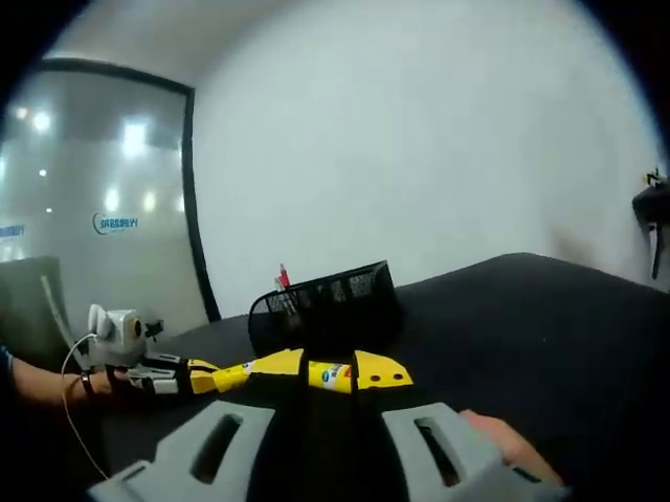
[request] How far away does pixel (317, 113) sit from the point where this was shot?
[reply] ~26.5 inches
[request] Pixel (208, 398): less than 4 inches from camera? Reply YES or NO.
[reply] NO
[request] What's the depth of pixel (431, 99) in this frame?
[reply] ~20.2 inches
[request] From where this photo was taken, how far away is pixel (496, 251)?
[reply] ~19.3 inches
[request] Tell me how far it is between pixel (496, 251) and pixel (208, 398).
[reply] ~27.4 inches
